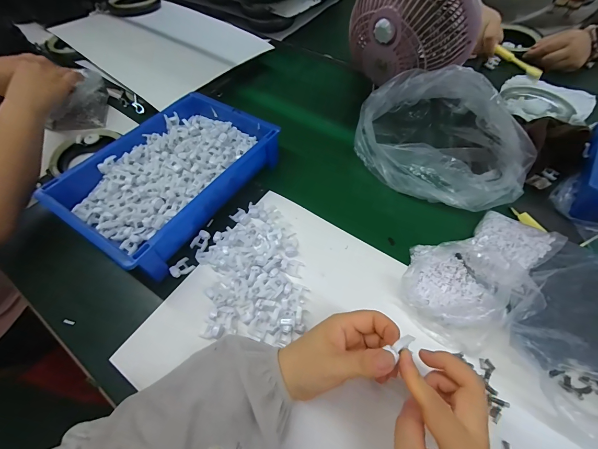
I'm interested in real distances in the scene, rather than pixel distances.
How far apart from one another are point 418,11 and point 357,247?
363mm

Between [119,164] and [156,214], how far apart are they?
11.2 centimetres

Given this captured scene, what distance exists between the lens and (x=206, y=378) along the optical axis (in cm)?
28.2

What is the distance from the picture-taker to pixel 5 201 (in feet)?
1.410

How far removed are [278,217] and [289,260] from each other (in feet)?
0.245

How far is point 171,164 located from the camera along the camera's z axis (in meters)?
0.457

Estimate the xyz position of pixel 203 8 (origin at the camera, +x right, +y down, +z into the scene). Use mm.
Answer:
(-271, -613, 825)

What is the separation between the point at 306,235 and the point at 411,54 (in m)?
0.337

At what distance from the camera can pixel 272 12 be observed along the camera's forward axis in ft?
2.380

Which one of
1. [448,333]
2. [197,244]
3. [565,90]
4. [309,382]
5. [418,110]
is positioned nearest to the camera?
[309,382]

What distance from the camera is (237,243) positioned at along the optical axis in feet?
1.336

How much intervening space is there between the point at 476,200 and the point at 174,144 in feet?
1.566

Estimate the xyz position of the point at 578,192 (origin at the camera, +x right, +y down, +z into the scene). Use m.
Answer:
(0.417, -0.047, 0.434)

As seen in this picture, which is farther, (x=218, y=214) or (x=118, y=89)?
(x=118, y=89)

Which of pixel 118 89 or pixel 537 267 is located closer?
pixel 537 267

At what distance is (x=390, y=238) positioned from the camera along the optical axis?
43.4 cm

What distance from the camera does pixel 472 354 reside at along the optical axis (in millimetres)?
326

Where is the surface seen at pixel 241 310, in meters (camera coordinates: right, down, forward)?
(-0.073, 0.108, 0.367)

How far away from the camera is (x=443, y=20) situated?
17.38 inches

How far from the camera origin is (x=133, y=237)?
0.404 m

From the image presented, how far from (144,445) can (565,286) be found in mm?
453

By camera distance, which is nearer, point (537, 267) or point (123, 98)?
point (537, 267)

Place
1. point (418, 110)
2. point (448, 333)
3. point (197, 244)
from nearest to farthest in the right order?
point (448, 333), point (197, 244), point (418, 110)
